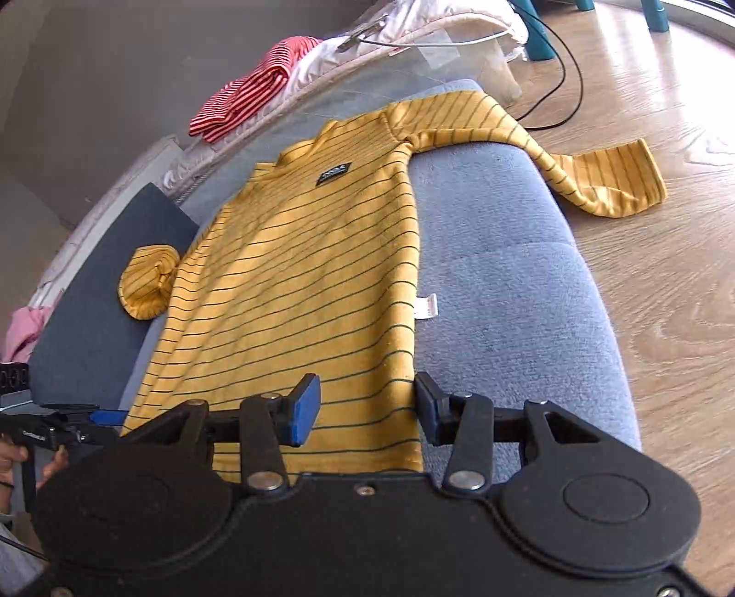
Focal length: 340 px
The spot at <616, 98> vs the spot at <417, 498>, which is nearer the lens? the spot at <417, 498>
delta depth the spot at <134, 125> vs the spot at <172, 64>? 376 millimeters
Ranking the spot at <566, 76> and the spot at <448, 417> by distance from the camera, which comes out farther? the spot at <566, 76>
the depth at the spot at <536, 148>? 249 millimeters
